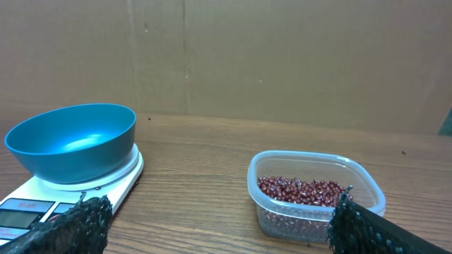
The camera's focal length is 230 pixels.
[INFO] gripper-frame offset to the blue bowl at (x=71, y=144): Left by 266 mm; down by 121 mm; forward by 272 mm.
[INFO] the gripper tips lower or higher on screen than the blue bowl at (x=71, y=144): Lower.
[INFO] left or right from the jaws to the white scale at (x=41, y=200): Left.
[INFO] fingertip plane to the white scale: 166 mm.
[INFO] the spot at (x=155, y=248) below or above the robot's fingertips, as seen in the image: Below.
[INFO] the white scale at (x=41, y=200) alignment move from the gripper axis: Left by 251 mm; down by 150 mm.
